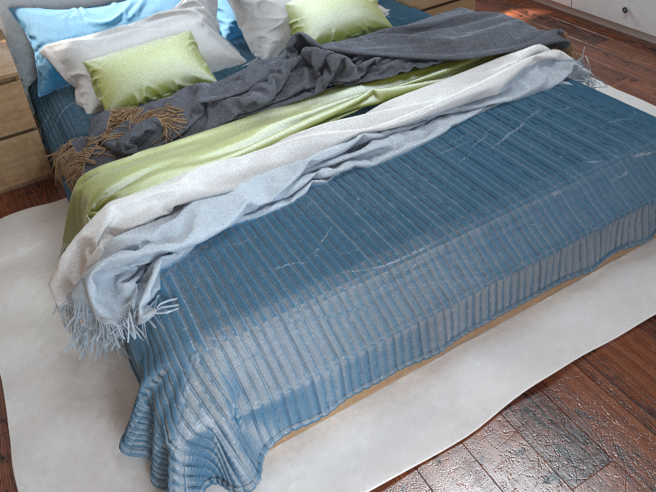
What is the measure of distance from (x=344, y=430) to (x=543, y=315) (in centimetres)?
68

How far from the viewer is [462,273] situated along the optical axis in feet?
6.59

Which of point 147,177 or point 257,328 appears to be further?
point 147,177

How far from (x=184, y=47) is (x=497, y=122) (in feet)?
4.47

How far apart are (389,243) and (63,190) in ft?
5.43

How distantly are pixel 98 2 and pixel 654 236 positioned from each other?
269cm

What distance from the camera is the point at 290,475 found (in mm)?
1864

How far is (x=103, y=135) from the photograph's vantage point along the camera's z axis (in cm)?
266

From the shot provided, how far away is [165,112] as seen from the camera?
265 centimetres

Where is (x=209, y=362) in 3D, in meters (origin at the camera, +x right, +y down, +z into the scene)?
(-0.28, 0.27, 1.81)

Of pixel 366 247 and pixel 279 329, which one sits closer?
pixel 279 329

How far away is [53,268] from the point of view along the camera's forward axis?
2.61 meters

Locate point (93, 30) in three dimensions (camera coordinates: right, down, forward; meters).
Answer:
(-1.06, -0.96, 3.13)

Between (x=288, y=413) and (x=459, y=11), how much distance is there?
2040mm

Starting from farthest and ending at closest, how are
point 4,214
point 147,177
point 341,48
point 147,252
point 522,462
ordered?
point 4,214 > point 341,48 > point 147,177 > point 147,252 > point 522,462

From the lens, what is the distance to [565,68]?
269 cm

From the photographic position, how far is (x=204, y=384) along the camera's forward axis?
5.88 ft

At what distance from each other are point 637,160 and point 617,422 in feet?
2.79

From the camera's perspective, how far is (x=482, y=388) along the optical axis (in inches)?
78.0

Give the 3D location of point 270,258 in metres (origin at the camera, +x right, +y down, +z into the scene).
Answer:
(-0.16, 0.03, 2.05)

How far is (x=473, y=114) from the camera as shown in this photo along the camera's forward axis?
2.53m

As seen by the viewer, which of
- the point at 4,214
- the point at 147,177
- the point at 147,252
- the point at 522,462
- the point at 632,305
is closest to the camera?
the point at 522,462

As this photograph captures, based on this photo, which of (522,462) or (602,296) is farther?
(602,296)
